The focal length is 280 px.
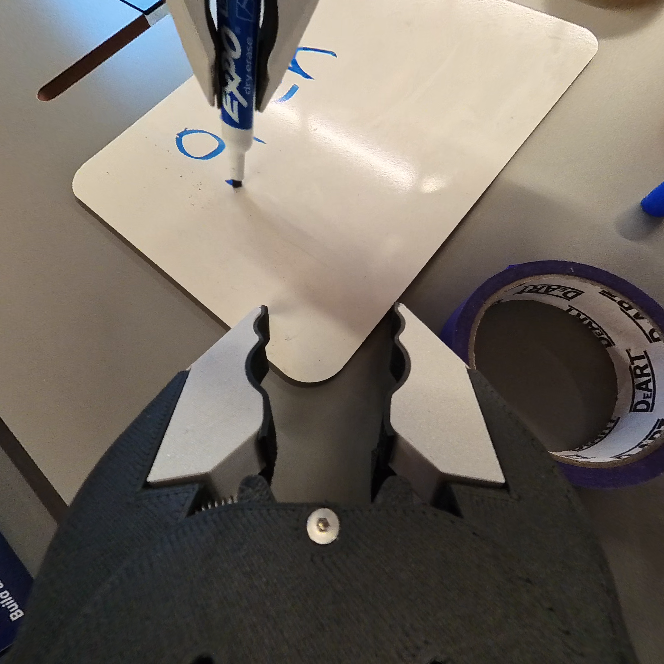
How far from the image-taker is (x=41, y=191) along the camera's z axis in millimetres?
193

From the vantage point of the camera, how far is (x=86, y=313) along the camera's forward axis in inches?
6.47

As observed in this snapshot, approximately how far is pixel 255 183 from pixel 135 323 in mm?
114

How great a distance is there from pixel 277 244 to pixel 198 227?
0.053 meters

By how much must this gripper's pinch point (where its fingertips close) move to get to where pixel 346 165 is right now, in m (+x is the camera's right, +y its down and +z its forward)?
(0.010, -0.094, 0.029)

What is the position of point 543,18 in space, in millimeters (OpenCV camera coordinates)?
(157, -233, 207)

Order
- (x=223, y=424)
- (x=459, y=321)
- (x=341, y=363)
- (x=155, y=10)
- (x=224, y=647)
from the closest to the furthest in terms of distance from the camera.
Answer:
(x=224, y=647)
(x=223, y=424)
(x=459, y=321)
(x=341, y=363)
(x=155, y=10)

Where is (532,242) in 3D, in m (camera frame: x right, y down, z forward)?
(0.115, -0.051, 0.160)

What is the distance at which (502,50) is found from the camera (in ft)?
0.661

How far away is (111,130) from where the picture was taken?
0.206 metres

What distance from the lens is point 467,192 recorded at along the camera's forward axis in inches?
6.70

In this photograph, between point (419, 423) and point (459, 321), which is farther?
point (459, 321)

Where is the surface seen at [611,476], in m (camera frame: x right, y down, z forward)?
(0.104, 0.054, 0.104)

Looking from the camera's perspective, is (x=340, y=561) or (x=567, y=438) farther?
(x=567, y=438)

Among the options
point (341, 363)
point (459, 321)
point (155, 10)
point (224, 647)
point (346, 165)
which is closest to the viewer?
point (224, 647)

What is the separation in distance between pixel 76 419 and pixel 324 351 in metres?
0.136

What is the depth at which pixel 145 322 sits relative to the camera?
161 millimetres

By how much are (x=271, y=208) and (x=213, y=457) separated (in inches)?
6.07

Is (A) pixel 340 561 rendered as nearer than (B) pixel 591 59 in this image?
Yes

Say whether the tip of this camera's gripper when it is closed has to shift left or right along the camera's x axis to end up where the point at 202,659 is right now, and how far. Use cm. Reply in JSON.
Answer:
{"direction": "left", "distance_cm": 1.7}

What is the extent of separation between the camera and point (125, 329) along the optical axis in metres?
0.160

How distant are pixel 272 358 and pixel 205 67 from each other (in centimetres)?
13.5

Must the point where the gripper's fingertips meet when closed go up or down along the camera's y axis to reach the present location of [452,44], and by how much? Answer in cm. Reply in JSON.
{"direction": "up", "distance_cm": 19.9}

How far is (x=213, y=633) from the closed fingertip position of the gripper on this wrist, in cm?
12.8

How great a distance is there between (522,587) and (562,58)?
0.307 metres

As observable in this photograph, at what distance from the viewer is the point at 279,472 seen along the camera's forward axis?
0.441ft

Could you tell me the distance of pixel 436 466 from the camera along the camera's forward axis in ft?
0.207
